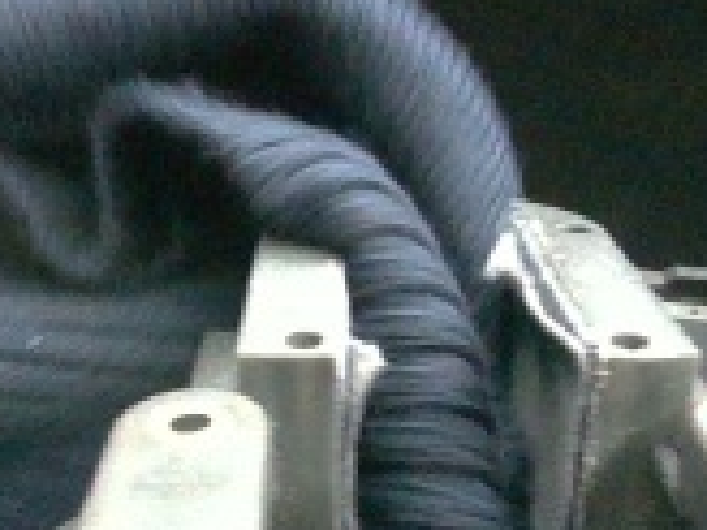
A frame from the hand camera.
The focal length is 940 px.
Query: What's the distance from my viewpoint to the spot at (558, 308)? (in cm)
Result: around 9.1 centimetres
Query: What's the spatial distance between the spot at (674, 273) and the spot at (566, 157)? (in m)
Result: around 0.831 metres
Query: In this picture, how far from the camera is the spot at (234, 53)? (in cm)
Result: around 11.2 centimetres
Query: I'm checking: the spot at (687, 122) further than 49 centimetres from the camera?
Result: yes
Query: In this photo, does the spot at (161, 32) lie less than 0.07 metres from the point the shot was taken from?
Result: no
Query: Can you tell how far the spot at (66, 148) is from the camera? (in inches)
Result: around 4.6 inches
